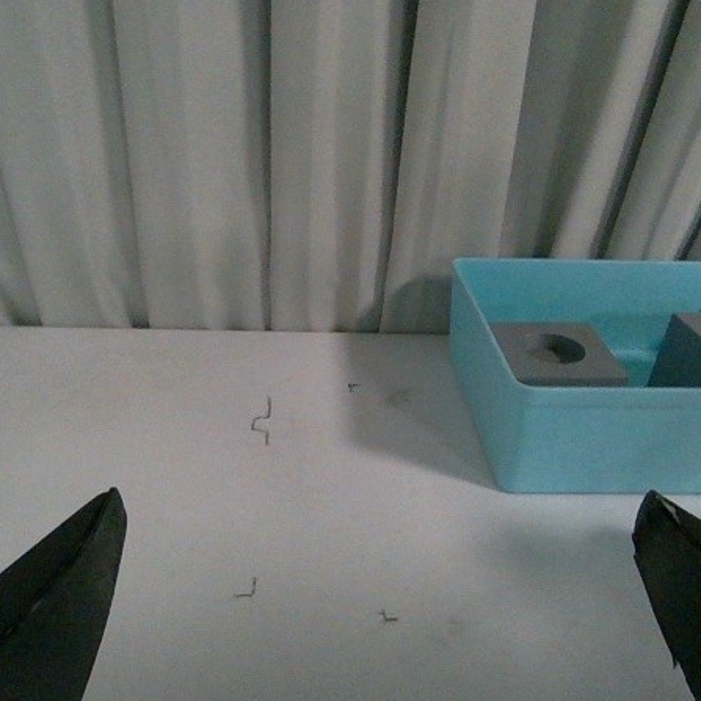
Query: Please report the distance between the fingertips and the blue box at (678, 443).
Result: 43.2 cm
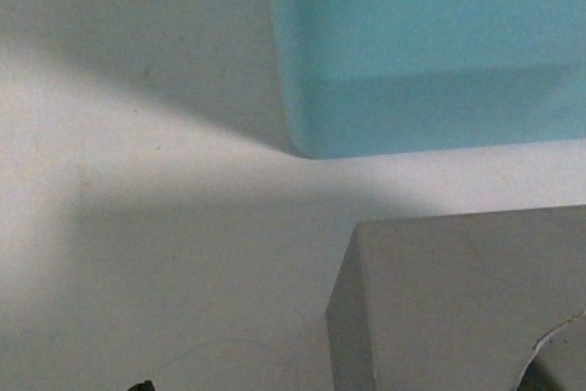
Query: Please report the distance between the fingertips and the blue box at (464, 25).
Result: 7.6 cm
